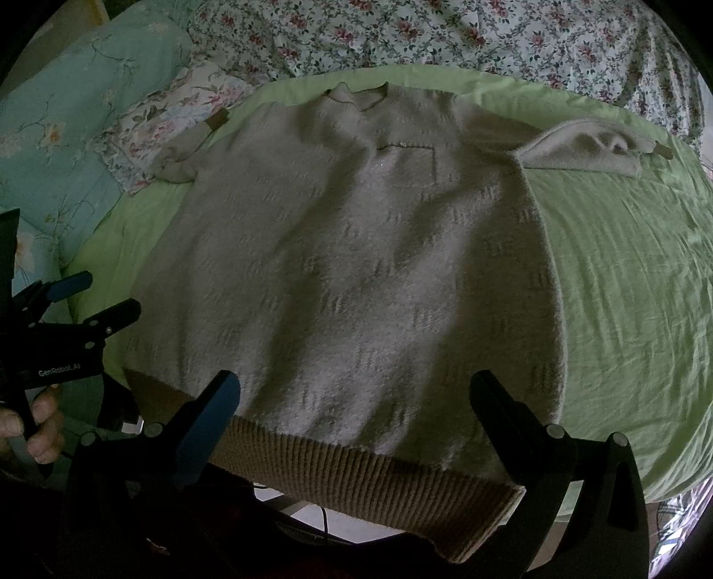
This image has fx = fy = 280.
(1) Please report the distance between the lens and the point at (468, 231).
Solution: 22.8 centimetres
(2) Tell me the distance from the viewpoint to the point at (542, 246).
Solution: 19.3 centimetres
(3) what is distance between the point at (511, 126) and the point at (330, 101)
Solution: 33.9 centimetres
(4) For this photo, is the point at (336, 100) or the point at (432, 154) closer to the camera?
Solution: the point at (432, 154)
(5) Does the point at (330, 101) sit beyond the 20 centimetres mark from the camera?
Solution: yes
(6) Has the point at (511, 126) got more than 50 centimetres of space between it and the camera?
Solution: no
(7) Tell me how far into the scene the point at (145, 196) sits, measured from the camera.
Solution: 46.7 centimetres
